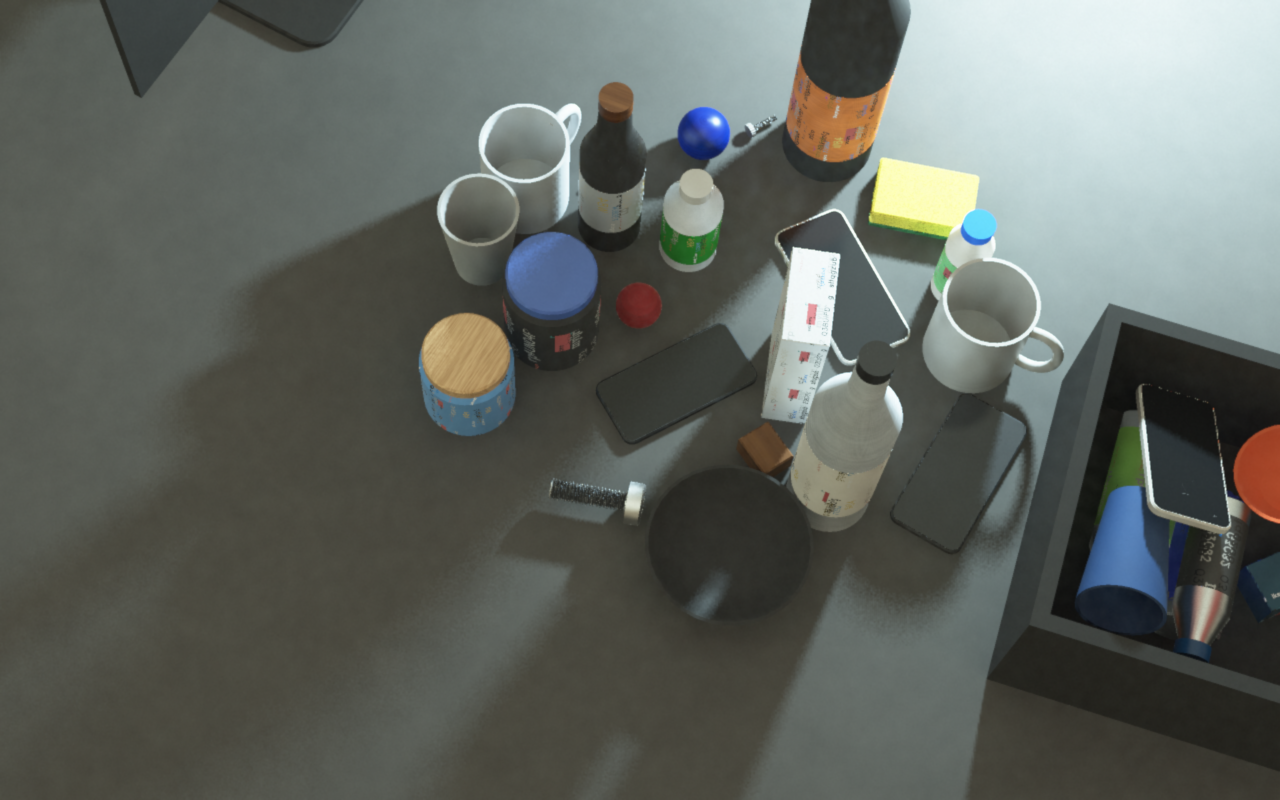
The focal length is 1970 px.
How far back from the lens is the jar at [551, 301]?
1.72 m
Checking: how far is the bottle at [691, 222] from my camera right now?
1.79 m
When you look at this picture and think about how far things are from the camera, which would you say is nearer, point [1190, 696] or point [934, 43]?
point [1190, 696]
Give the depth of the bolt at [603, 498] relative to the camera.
1.75 m
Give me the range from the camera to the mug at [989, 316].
1.86 m
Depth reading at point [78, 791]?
1.66 m
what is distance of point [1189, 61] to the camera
1.99 m
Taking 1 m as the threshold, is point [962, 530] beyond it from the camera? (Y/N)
Y
